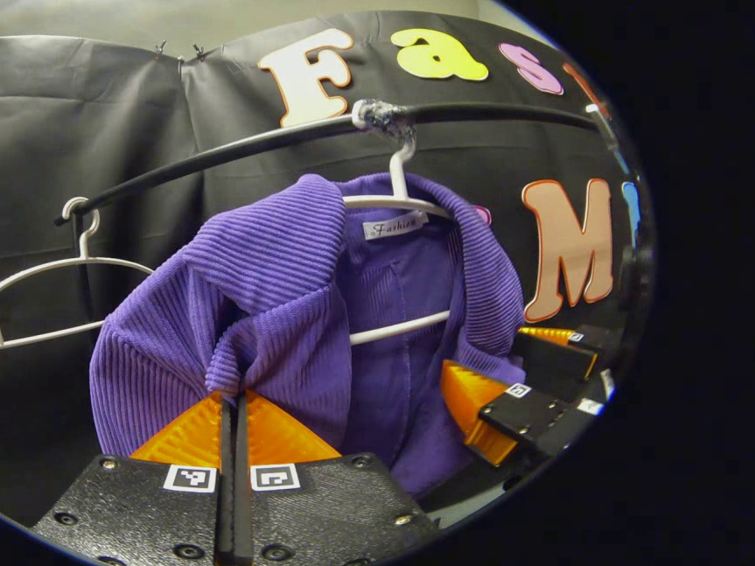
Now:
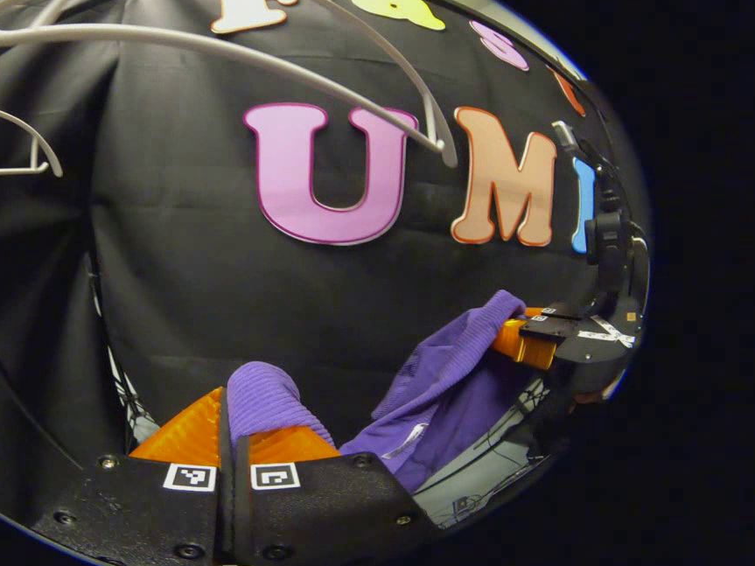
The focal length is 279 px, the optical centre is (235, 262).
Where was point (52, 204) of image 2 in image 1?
hidden
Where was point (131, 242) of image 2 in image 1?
hidden
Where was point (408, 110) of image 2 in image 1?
[478, 202]
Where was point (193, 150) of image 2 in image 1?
hidden
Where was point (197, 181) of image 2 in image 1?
hidden
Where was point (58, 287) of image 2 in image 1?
hidden
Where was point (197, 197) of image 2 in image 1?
hidden
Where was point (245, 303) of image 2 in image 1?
hidden
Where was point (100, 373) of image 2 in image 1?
hidden
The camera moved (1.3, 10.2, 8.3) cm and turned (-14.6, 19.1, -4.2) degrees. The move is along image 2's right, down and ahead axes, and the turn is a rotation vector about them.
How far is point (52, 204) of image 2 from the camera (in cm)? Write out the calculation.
In image 1: hidden, so can't triangulate
Depth by eye ~ 43.9 cm
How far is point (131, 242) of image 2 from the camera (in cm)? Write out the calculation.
In image 1: hidden, so can't triangulate
Depth by eye ~ 53.9 cm
